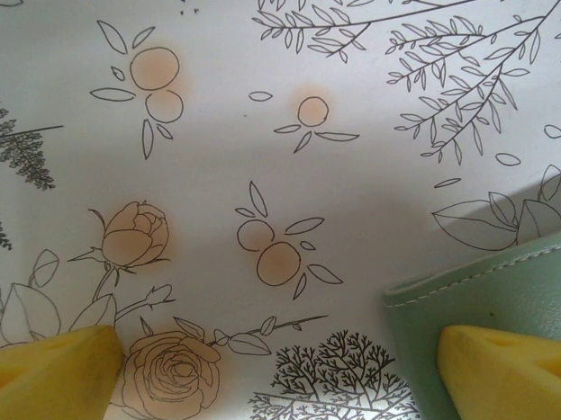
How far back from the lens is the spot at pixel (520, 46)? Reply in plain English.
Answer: The spot at pixel (520, 46) appears at a camera distance of 97 mm.
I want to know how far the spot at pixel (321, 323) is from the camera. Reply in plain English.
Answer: The spot at pixel (321, 323) lies at roughly 98 mm from the camera.
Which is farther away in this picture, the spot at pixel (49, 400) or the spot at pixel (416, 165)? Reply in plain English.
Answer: Between the spot at pixel (49, 400) and the spot at pixel (416, 165), the object deeper in the scene is the spot at pixel (416, 165).
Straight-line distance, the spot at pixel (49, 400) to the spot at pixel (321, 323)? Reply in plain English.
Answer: The segment joining the spot at pixel (49, 400) and the spot at pixel (321, 323) has a length of 64 mm.
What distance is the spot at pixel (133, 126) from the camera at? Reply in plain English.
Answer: In camera coordinates, the spot at pixel (133, 126) has a depth of 92 mm.
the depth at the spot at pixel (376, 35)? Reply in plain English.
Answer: The distance from the camera to the spot at pixel (376, 35) is 94 mm.
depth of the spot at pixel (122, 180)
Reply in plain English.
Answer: The distance between the lens and the spot at pixel (122, 180) is 93 mm.
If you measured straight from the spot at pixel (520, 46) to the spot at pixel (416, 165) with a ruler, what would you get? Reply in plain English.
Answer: distance from the spot at pixel (520, 46) to the spot at pixel (416, 165) is roughly 44 mm
